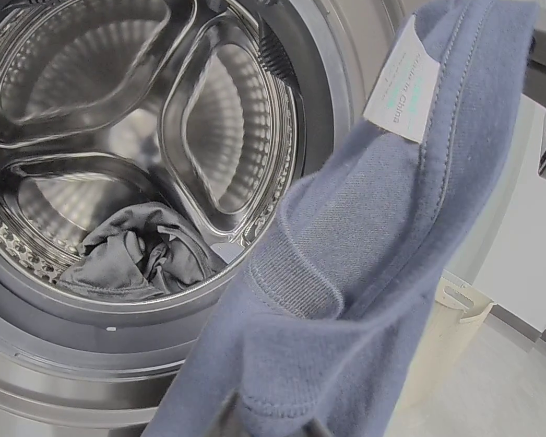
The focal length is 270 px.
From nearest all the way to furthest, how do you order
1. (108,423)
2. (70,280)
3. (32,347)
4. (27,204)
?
1. (32,347)
2. (108,423)
3. (70,280)
4. (27,204)

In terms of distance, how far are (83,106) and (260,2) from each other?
0.315 m

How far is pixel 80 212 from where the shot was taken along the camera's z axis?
1.276 ft

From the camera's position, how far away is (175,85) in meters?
0.374

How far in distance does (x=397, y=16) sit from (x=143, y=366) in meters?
0.348

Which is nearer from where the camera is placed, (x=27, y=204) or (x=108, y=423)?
(x=108, y=423)

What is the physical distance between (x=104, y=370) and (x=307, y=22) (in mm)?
288

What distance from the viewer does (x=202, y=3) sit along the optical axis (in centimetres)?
35.8

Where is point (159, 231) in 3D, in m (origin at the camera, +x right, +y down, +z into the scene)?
(-0.126, 0.013, 0.285)

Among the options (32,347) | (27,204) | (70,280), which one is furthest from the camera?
(27,204)

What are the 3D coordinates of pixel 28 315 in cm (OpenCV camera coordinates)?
(-19.2, 7.3, 15.5)

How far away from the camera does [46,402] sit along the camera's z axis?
14.9 cm

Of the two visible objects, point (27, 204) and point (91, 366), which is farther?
point (27, 204)

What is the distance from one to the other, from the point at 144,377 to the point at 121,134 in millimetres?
338

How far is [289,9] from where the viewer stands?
15.0 cm

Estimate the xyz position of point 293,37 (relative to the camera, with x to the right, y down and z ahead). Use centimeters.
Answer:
(1.5, -12.6, 17.0)

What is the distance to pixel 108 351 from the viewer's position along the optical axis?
178 millimetres

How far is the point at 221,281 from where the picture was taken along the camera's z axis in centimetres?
27.2

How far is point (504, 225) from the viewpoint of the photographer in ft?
5.837

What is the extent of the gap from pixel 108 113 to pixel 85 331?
0.309 meters

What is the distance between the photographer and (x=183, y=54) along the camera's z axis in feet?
1.207

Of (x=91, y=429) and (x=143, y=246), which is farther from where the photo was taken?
(x=143, y=246)

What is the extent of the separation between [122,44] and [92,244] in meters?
0.293
